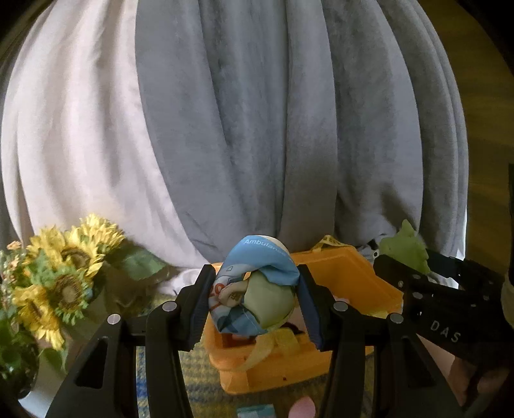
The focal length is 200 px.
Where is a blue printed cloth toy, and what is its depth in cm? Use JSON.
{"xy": [254, 289], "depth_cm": 9.9}
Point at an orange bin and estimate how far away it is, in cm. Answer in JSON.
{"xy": [350, 273], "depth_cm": 34.9}
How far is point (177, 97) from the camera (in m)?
0.24
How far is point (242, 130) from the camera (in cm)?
28.5
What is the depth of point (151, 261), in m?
0.33
